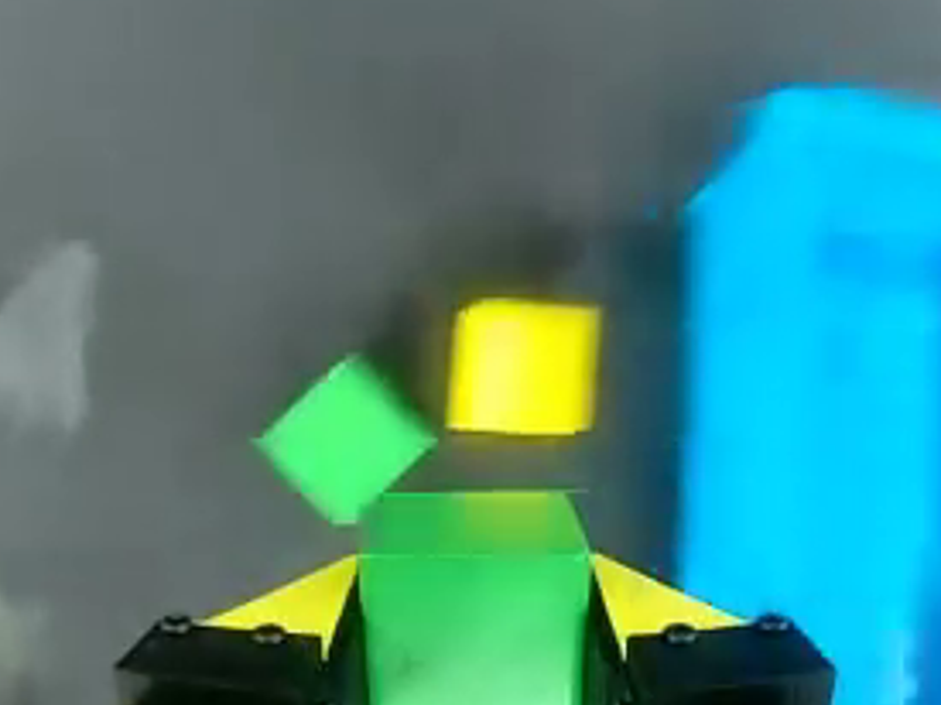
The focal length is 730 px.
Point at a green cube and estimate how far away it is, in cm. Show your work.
Position in the image: (347, 439)
Edges: (296, 489), (395, 394)
Apparent size = sqrt((395 - 296)^2 + (489 - 394)^2) = 137 px
Physical size: about 3.4 cm
Distance = focal length * physical size / apparent size = 730 * 3.4 / 137 = 18.1 cm
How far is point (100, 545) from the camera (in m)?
0.188
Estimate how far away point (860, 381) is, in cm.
20.9
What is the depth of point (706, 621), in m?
0.100
